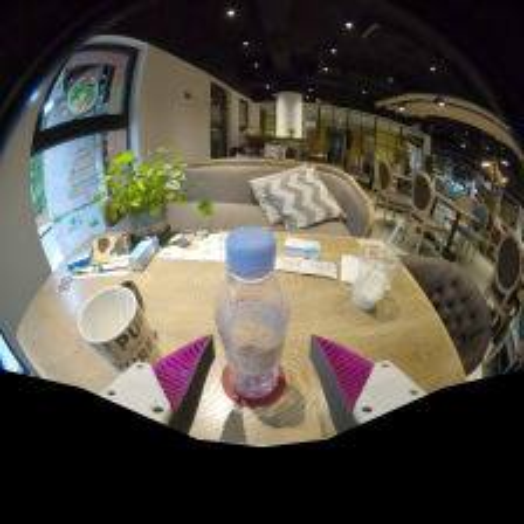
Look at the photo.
What horizontal direction, left or right, takes the blue cap @ column 251, row 242 to the green plant in this picture? Return JSON. Answer: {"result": "left"}
camera frame: the location of the zigzag cushion @ column 298, row 195 relative to the white paper cup @ column 111, row 321, as left/right, up/down, forward/back distances? Report lengths in inches. Round it. Positive means left and up and forward. Return JSON. Answer: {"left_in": -16, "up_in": 19, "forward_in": 39}
Moving the white paper cup so it sits at the blue cap @ column 251, row 242: farther from the camera, or closer to the camera? Return JSON. Answer: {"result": "closer"}
Answer farther or closer: relative to the camera, which way must the blue cap @ column 251, row 242 move to reach the green plant? Return JSON. Answer: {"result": "farther"}
Is the blue cap @ column 251, row 242 narrow enough relative to a 3 in gripper opening? Return JSON. Answer: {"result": true}
In the frame, which way do you look from the blue cap @ column 251, row 242 to find the white paper cup: down or up? Return JSON. Answer: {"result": "down"}
